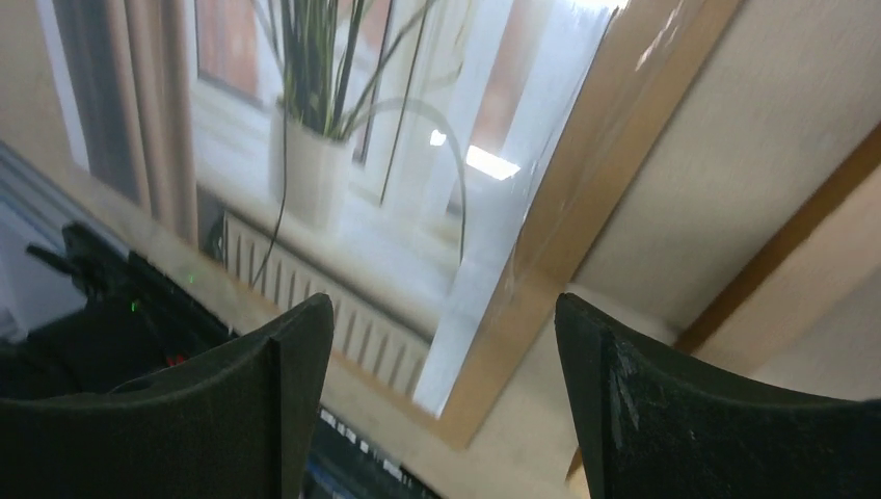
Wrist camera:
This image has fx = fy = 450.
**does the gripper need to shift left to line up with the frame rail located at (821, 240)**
no

